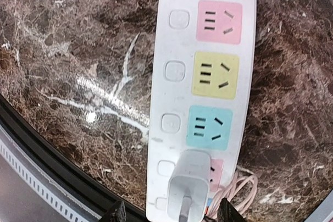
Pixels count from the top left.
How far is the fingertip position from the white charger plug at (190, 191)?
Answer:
Approximately 24 millimetres.
